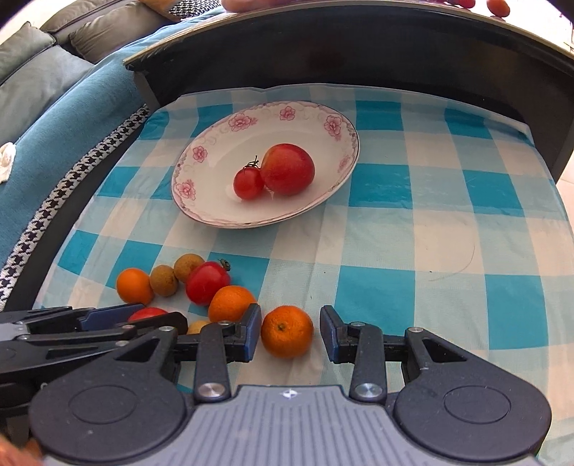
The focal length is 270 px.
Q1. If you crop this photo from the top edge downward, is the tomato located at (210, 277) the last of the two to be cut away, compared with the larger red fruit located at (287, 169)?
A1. yes

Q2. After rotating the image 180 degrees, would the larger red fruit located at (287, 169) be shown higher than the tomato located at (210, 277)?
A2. no

